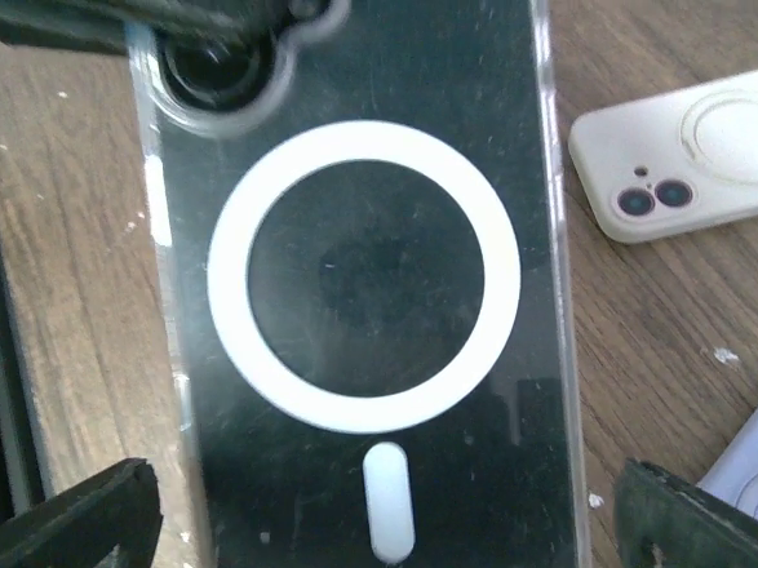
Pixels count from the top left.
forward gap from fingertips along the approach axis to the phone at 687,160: 18.1 cm.
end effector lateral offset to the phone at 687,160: 14.6 cm to the right.
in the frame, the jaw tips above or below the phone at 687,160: Below.
